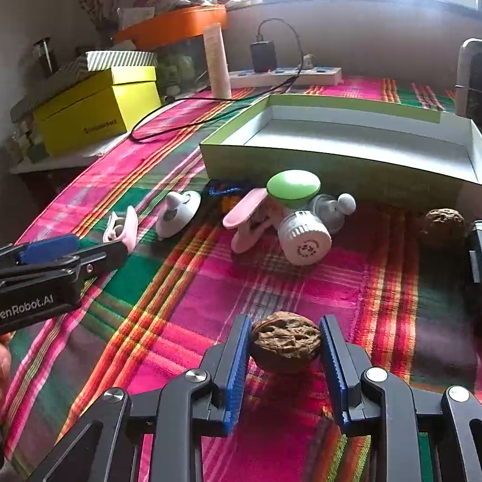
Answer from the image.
- The white cap located at (x=305, y=240) — how wide is it in reality (centimetres)? Just the number.
= 2.6
